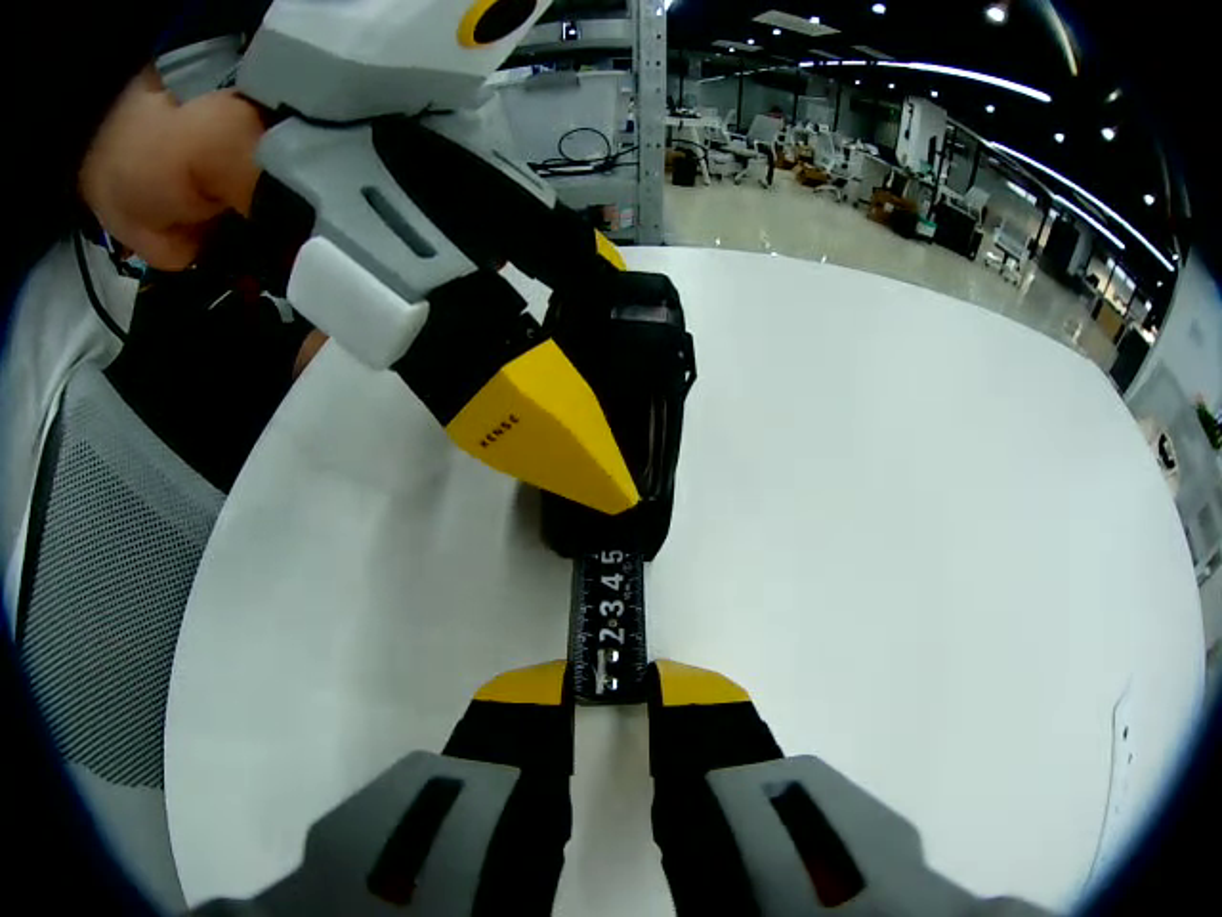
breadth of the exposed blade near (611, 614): 2.3 cm
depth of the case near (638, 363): 10.9 cm
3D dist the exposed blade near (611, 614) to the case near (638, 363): 7.6 cm
